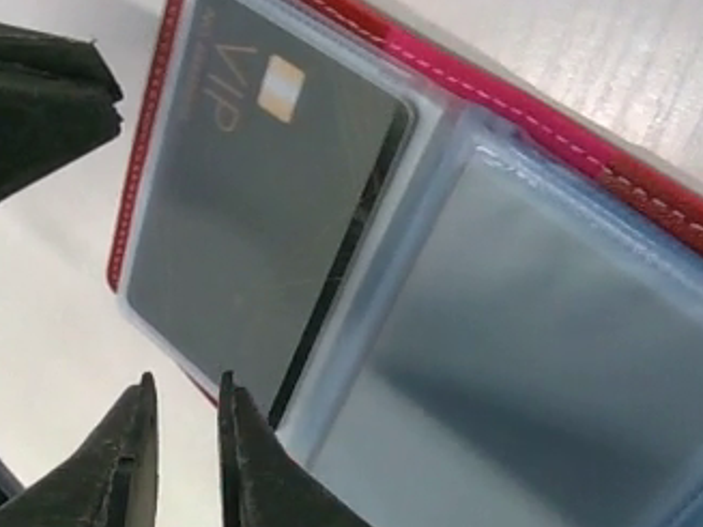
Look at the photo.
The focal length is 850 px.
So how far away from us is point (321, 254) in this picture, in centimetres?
16.8 cm
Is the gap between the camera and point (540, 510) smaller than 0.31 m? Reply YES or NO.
YES
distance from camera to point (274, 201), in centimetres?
17.2 cm
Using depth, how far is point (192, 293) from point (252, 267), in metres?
0.024 m
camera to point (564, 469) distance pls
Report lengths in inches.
5.7 in
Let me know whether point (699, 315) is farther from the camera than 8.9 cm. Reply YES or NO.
YES
